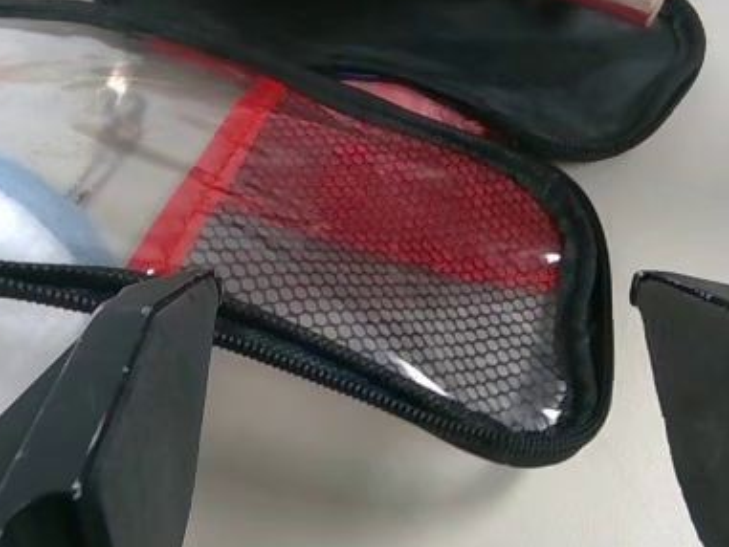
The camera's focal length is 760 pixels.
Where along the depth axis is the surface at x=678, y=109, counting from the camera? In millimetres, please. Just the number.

262

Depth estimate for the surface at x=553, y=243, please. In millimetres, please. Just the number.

209

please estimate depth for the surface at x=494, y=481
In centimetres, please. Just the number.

19.3

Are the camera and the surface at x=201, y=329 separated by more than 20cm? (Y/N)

N

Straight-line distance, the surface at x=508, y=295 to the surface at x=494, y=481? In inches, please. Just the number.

1.8

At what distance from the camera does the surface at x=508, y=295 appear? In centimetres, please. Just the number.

19.5

